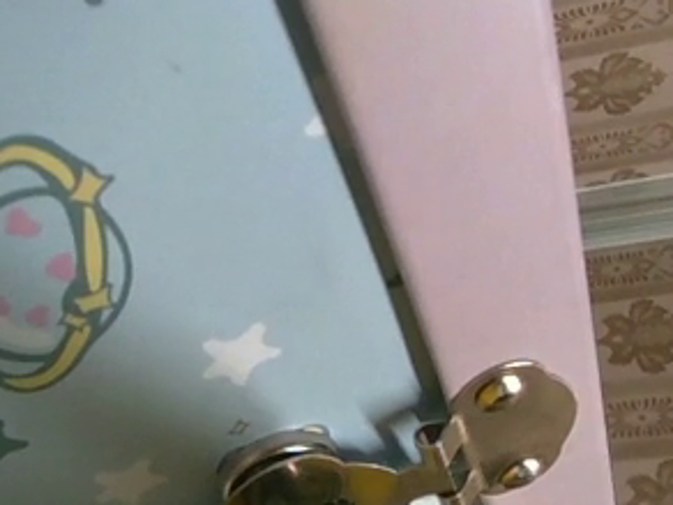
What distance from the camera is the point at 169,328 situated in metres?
0.072

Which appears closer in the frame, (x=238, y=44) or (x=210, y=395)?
(x=238, y=44)

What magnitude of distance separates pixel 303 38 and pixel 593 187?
0.781 m

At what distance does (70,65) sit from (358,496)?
4.7 cm

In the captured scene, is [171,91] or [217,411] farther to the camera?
[217,411]

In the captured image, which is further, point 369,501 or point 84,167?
point 369,501

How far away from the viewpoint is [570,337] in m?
0.079

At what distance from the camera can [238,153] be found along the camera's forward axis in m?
0.062

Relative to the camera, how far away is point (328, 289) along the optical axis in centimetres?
7.2

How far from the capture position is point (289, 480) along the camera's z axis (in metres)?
0.081

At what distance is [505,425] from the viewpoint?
0.084m

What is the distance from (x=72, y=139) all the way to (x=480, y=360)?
4.0cm

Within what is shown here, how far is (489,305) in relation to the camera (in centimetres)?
7.4

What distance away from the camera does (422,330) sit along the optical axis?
0.076m

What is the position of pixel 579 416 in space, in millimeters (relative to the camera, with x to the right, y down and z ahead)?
(23, 16, 87)

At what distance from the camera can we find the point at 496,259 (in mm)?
71

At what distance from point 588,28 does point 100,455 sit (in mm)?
631

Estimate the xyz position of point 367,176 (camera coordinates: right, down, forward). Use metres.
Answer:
(0.002, -0.005, 0.064)

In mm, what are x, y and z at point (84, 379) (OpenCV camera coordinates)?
(-21, 10, 73)
